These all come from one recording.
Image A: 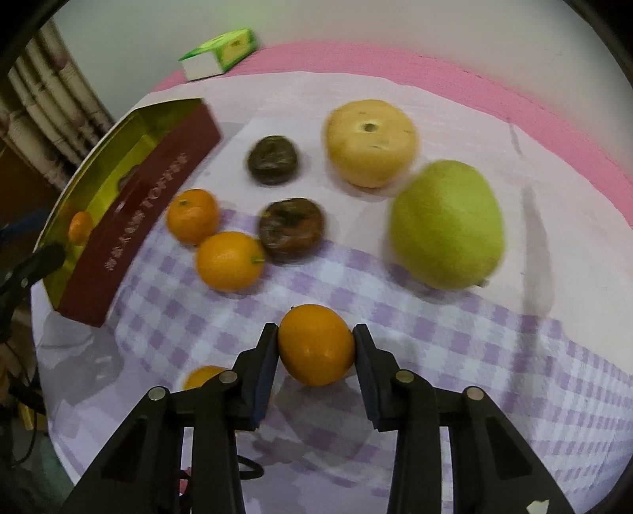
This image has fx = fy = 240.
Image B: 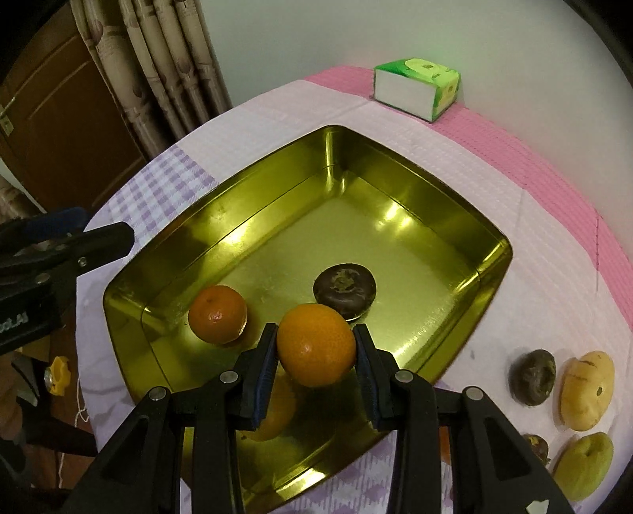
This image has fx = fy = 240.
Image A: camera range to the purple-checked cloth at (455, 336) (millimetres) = 120
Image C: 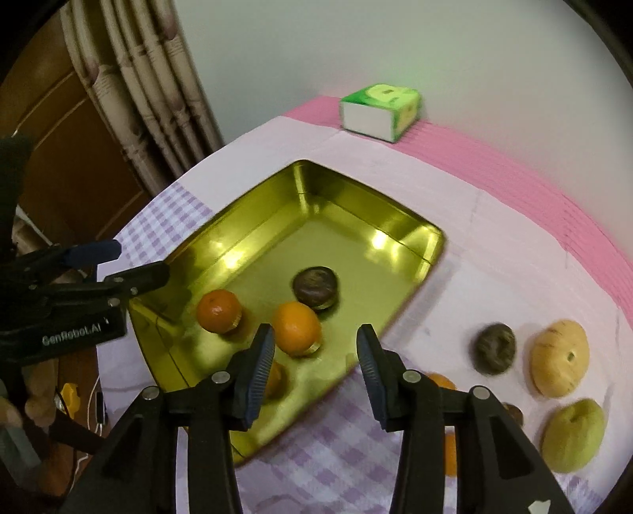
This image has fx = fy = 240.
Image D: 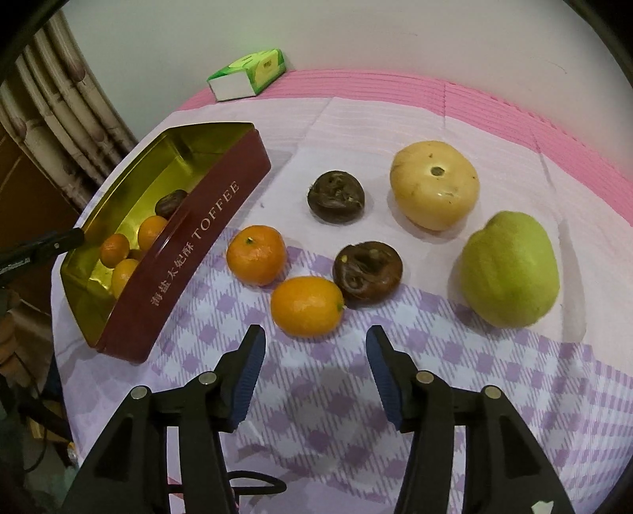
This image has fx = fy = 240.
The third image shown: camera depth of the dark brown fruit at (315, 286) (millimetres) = 189
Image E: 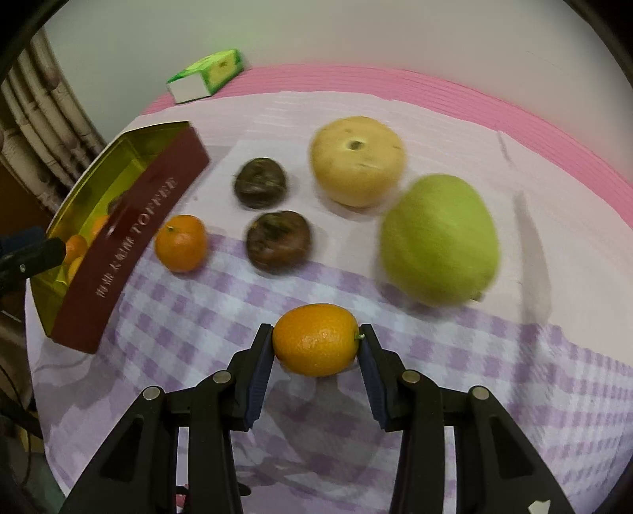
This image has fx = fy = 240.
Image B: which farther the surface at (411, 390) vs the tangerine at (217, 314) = tangerine at (217, 314)
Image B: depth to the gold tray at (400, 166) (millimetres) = 163
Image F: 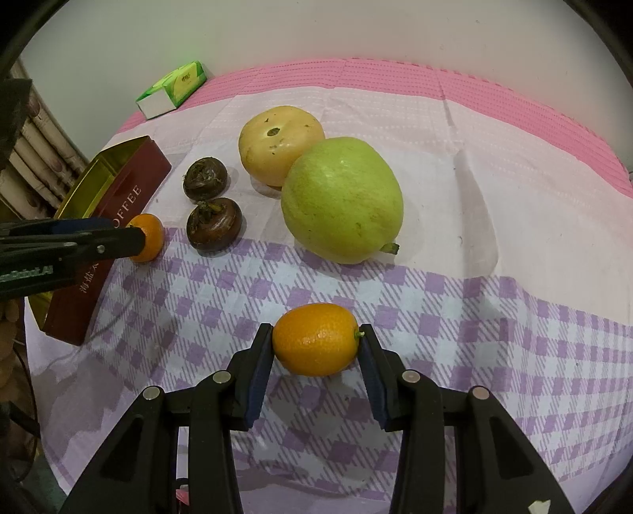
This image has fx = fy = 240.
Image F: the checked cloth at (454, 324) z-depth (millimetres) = 121
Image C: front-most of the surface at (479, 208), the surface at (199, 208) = surface at (479, 208)
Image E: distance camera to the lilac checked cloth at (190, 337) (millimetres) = 139
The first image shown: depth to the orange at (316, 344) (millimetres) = 97
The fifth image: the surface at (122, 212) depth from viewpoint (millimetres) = 143
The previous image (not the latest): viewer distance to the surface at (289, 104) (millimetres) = 256
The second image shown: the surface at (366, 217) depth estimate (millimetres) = 192
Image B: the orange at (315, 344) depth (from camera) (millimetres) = 97
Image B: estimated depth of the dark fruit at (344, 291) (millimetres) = 141
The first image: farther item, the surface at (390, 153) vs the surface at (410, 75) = surface at (410, 75)
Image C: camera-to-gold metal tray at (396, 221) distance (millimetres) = 208
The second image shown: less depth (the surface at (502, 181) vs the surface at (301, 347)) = surface at (301, 347)
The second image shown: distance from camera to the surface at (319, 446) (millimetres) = 122
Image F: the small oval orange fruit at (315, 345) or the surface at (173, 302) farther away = surface at (173, 302)
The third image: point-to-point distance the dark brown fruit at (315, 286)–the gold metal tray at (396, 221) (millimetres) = 94
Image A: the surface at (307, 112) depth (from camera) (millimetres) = 209
